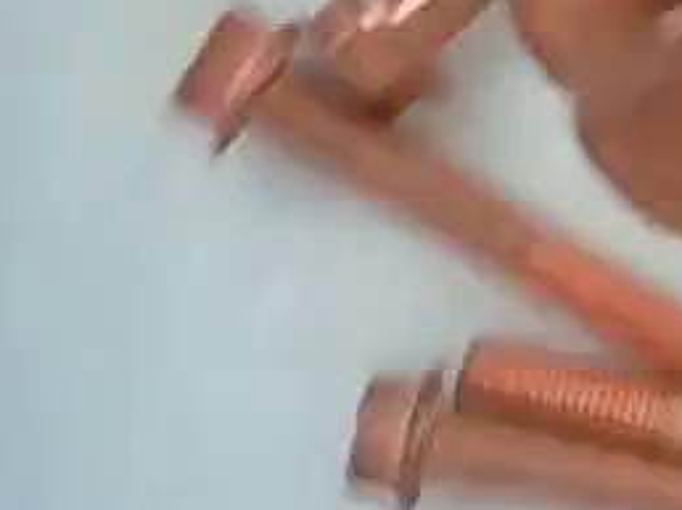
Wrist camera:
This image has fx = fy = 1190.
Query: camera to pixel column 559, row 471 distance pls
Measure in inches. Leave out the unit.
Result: 11
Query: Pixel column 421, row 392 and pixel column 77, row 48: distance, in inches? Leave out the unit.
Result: 6
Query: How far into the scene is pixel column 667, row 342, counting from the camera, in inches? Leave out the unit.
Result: 12
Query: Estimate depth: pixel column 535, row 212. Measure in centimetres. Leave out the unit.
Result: 32
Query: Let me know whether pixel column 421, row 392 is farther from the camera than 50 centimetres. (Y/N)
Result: N
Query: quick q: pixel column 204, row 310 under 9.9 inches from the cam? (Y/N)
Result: N
